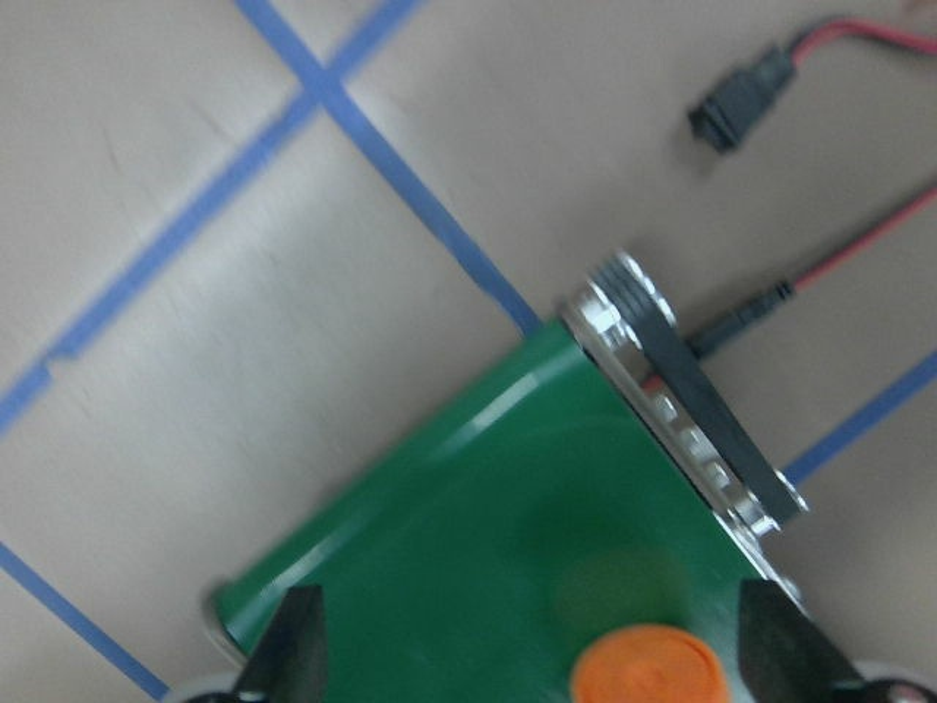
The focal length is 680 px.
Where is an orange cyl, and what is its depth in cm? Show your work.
Pixel: (641, 662)
Edges: (576, 664), (719, 664)
Size in the image = 719 - 576 = 143 px
Real size ≈ 4.8 cm
Depth = focal length × real size / size in the image = 680 × 4.8 / 143 = 22.8 cm
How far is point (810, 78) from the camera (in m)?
0.25
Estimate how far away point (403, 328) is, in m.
0.27
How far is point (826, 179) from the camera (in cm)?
26.1
